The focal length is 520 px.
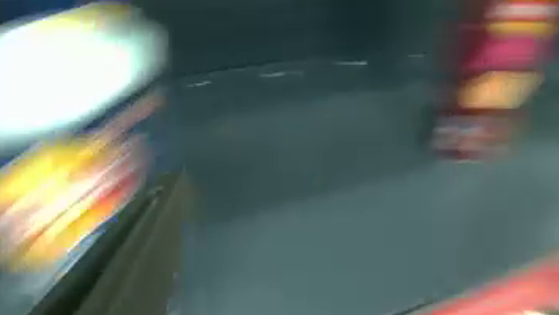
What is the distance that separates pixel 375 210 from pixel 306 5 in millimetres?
216

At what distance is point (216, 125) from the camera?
542 millimetres

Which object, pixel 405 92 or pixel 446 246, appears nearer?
pixel 446 246

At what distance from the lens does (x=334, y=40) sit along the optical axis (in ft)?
1.85

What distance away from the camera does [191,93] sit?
524 mm

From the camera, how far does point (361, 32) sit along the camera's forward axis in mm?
576

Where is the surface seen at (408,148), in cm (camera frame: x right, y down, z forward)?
(13.1, -0.8, 52.3)

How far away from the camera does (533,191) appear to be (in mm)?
469

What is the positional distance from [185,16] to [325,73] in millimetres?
169

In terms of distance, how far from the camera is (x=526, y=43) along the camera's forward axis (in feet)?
1.40

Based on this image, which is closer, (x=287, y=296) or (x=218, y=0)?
(x=287, y=296)

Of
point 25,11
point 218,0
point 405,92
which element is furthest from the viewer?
point 405,92

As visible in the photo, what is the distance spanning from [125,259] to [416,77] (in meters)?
0.57

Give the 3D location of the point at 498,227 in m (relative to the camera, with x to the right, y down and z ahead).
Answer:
(0.192, 0.061, 0.432)

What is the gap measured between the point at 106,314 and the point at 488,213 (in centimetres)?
42.0

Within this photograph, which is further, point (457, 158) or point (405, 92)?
point (405, 92)

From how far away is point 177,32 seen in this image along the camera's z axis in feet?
1.59

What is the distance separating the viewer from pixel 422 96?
599mm

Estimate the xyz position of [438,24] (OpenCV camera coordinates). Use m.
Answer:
(0.187, -0.156, 0.610)

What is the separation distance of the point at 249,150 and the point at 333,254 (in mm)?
150

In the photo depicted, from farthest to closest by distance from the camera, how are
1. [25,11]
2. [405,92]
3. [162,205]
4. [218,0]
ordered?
[405,92] > [218,0] > [25,11] > [162,205]

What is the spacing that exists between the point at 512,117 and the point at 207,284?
394mm

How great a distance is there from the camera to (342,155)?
0.51 metres
